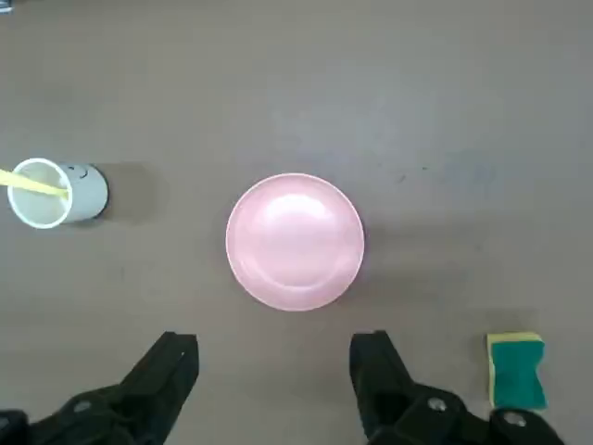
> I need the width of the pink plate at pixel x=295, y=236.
7.8 inches
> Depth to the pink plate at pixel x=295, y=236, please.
20.9 inches
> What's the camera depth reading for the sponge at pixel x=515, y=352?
19.4 inches
